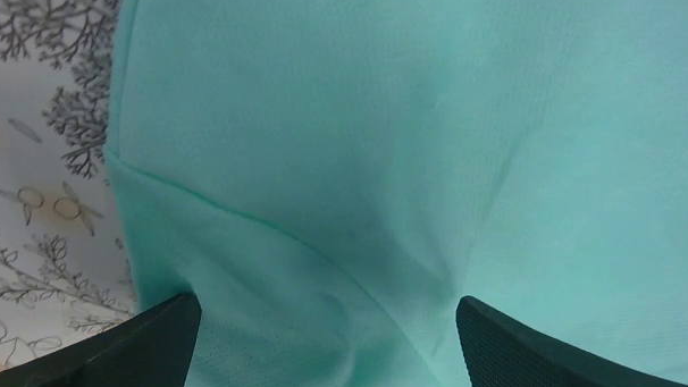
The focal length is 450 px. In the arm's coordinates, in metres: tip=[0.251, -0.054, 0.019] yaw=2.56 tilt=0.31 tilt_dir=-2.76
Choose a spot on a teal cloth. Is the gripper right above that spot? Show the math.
Teal cloth: at (345, 153)
Going straight down, the gripper lands at: (323, 300)
Offset right in the image ≈ 0.007 m
Offset up in the image ≈ 0.051 m
Image right, in the arm's axes = (cos(yaw), sin(yaw)) = (cos(2.56), sin(2.56)) = (-0.836, 0.549)
Image up, in the arm's axes = (-sin(yaw), cos(yaw)) = (-0.549, -0.836)
Move = offset right × image right + offset up × image up = 0.007 × (-0.836, 0.549) + 0.051 × (-0.549, -0.836) = (-0.034, -0.039) m
Goal = tip + move = (0.251, -0.054) + (-0.034, -0.039) = (0.217, -0.093) m
Length of the move = √((-0.034)² + (-0.039)²) = 0.052 m
Lined up (within 0.02 m)? 0.052 ≥ 0.02, so no
